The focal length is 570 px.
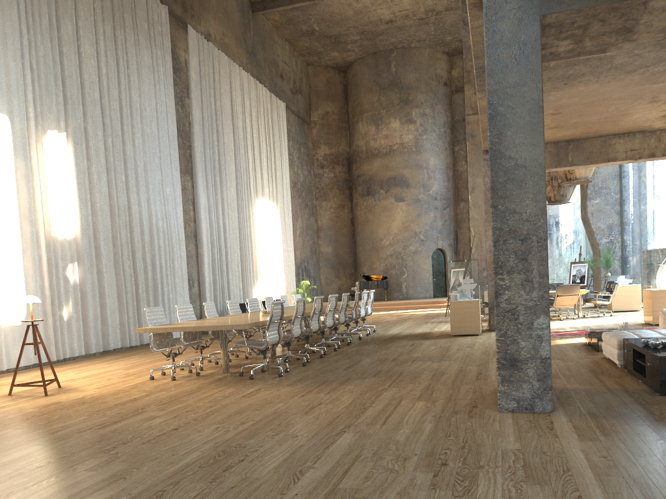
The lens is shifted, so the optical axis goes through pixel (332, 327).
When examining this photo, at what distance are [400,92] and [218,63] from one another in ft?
34.7

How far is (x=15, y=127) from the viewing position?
32.9 ft

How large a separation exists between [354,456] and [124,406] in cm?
334

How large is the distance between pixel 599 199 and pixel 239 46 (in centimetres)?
1288

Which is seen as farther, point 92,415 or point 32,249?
point 32,249

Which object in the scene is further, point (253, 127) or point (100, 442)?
point (253, 127)

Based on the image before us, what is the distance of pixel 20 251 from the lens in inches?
394

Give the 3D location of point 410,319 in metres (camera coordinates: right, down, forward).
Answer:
(2.41, -0.23, 17.76)

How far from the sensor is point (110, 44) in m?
12.6

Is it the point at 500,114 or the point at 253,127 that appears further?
the point at 253,127

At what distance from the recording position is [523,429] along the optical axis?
14.3 ft

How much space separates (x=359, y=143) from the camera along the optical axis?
26938 mm

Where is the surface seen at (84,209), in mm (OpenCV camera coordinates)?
(-5068, -2389, 11644)

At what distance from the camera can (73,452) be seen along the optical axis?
4461mm

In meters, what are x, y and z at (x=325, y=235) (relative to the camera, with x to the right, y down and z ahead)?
(-0.36, -4.40, 27.52)

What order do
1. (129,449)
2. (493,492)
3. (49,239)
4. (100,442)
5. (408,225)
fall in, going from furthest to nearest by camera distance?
1. (408,225)
2. (49,239)
3. (100,442)
4. (129,449)
5. (493,492)

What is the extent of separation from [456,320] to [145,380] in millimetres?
6354

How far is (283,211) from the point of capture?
22.7m

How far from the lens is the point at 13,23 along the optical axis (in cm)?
1007

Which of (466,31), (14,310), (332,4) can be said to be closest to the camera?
(14,310)

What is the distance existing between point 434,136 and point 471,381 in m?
21.8

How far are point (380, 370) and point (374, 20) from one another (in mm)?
19602

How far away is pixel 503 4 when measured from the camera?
4.69 meters
